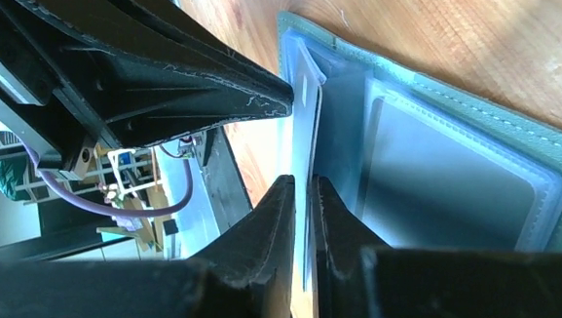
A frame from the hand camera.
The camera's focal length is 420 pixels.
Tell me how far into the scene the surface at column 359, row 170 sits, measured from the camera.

The camera is 14.8 cm from the surface at column 359, row 170.

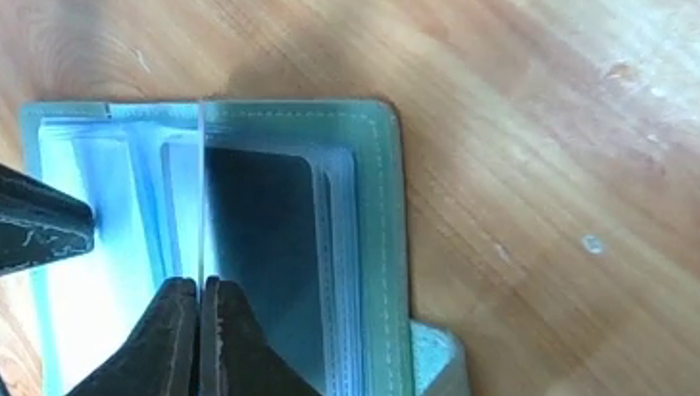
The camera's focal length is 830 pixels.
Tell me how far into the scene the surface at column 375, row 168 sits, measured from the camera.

The camera is 15.7 cm from the surface at column 375, row 168.

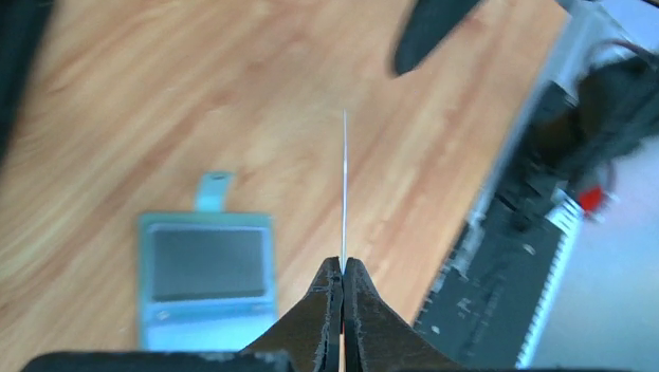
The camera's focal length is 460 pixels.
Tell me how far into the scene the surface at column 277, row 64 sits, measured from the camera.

The camera is 44.9 cm from the surface at column 277, row 64.

